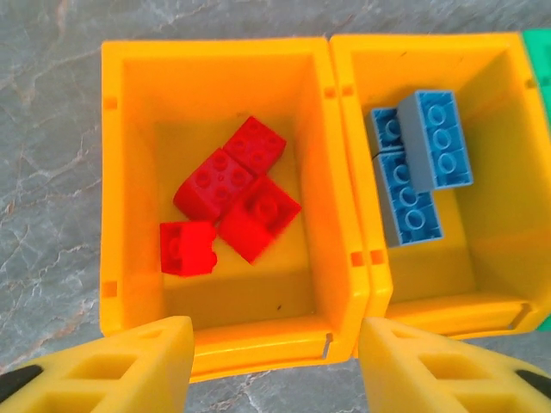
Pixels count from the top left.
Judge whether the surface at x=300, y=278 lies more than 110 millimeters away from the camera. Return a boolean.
true
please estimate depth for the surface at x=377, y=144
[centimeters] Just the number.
23.6
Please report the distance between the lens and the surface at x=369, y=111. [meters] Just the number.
0.242
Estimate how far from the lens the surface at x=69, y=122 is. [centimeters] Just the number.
24.0
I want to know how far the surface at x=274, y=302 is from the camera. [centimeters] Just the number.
22.6
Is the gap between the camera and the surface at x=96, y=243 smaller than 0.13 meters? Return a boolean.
false
